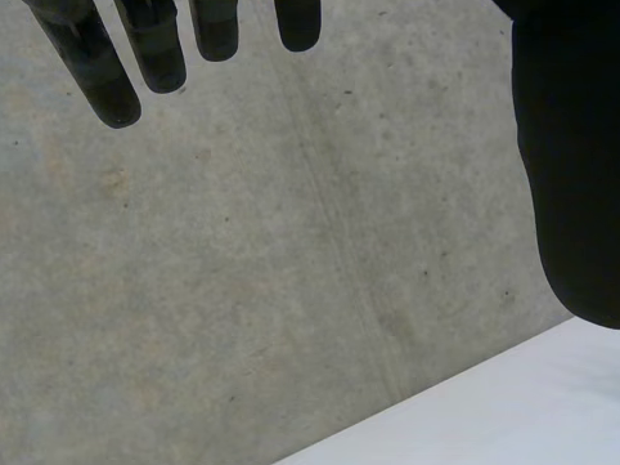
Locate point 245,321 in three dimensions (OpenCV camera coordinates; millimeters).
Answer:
(-83, 114, 649)

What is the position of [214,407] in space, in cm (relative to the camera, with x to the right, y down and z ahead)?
(-12.1, 22.2, 63.7)

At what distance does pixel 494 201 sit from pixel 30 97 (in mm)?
628

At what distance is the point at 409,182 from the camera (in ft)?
2.323

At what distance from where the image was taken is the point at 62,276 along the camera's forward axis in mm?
597

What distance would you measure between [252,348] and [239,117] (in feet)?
0.974

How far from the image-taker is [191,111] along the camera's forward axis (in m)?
0.636

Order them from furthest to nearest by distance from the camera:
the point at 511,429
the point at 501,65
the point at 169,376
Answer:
the point at 501,65
the point at 169,376
the point at 511,429

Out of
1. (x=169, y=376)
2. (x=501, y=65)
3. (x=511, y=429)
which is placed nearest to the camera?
(x=511, y=429)

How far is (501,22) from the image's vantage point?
2.459 feet

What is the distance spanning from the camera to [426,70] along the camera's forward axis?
0.717 metres

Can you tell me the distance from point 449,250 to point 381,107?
22.4 cm

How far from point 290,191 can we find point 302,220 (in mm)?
42

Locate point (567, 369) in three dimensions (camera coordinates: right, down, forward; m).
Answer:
(0.319, 0.169, 0.615)

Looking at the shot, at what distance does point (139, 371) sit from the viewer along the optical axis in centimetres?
61.7

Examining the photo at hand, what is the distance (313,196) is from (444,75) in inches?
10.40

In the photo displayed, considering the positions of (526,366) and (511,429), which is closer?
(511,429)

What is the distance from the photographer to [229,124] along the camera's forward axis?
0.648 meters

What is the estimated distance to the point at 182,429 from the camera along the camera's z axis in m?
0.628

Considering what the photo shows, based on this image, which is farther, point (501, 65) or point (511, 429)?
point (501, 65)

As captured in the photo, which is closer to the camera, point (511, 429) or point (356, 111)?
point (511, 429)

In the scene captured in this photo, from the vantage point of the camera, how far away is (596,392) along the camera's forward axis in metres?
0.547

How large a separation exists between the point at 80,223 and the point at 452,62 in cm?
54.8
